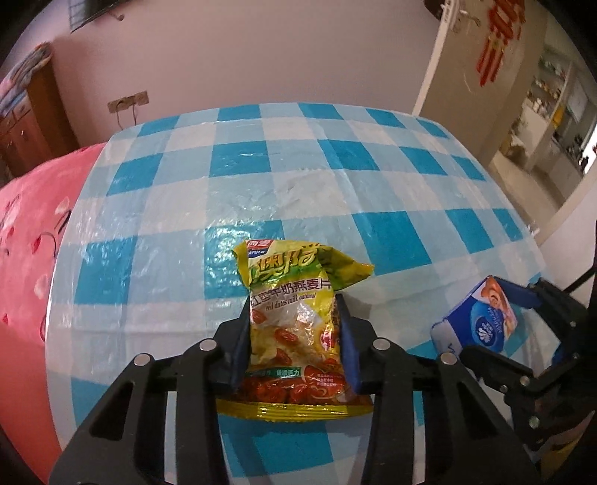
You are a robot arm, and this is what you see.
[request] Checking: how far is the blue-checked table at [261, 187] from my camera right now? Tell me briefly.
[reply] 18.6 centimetres from the camera.
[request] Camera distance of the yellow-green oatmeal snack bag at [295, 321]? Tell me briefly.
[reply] Looks like 9.9 centimetres.
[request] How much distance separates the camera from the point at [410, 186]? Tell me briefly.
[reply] Estimated at 21.3 centimetres.
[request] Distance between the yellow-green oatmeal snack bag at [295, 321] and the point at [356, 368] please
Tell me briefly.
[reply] Estimated: 3.8 centimetres.
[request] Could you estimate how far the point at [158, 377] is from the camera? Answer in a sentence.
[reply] It's roughly 6.0 centimetres from the lens.
